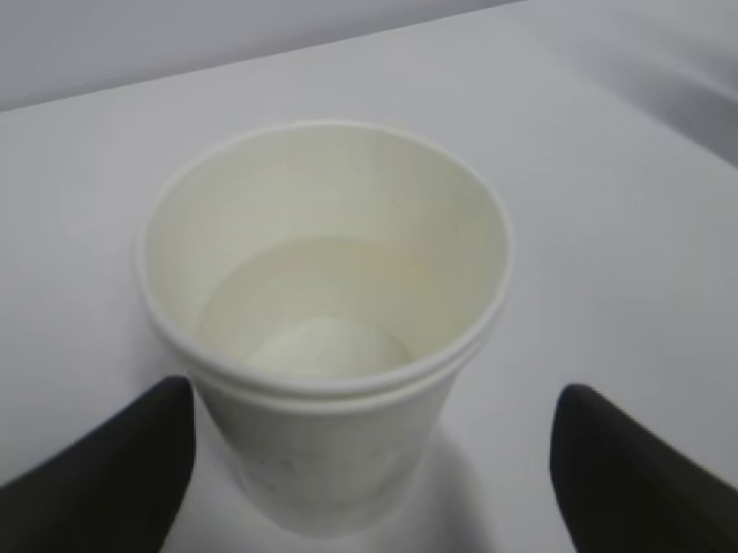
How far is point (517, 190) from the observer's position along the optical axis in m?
0.260

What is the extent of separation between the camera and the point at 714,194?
10.51 inches

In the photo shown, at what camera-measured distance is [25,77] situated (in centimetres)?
28.4

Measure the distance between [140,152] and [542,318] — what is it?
19.2 cm

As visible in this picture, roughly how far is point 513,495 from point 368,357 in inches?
2.27

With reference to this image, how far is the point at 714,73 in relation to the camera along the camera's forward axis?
1.182ft

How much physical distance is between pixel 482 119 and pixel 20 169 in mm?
222

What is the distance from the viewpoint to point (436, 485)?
15.9cm

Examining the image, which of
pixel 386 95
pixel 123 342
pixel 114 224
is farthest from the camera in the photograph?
pixel 386 95

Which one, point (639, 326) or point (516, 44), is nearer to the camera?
point (639, 326)

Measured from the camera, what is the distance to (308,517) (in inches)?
5.37

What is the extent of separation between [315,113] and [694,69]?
24.7cm

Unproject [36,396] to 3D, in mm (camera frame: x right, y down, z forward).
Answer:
(-100, 42, 172)

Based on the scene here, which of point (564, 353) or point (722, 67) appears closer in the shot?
point (564, 353)

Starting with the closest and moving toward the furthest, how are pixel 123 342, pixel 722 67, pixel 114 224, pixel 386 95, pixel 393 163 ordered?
pixel 393 163
pixel 123 342
pixel 114 224
pixel 386 95
pixel 722 67

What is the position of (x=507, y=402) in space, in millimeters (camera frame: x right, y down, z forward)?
(44, 46, 180)

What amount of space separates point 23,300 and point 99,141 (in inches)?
3.90

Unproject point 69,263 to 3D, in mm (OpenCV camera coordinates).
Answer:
(-110, 2, 211)

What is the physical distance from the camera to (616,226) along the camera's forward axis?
9.65 inches

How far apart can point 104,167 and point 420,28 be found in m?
0.231

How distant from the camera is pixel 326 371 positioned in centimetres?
17.5

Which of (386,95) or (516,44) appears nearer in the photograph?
(386,95)

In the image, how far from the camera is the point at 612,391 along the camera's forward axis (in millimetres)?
185
